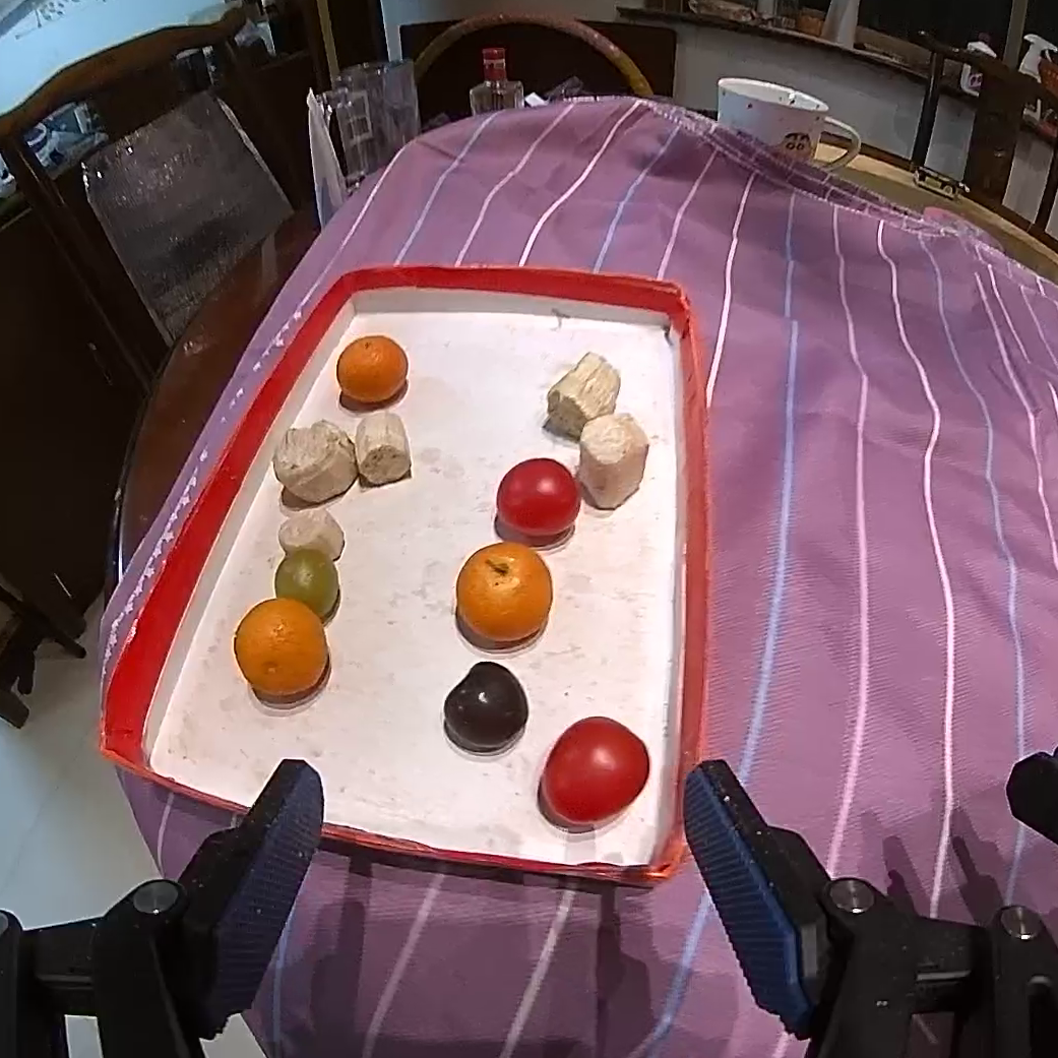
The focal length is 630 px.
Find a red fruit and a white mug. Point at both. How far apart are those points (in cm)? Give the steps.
Red fruit: pixel (595, 774), depth ~ 18.0 cm
White mug: pixel (787, 119), depth ~ 36.8 cm
Gap across the image ~ 50.5 cm
Depth gap = 36.8 - 18.0 = 18.8 cm
Distance = sqrt(gap across the image**2 + depth gap**2) = sqrt(50.5**2 + 18.8**2) = 53.9 cm
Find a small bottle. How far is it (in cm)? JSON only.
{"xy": [493, 91], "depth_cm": 52.5}
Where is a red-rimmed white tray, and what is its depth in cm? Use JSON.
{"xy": [487, 339], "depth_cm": 32.8}
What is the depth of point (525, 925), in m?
0.181
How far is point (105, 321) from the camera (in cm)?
52.7
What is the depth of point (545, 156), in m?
0.394
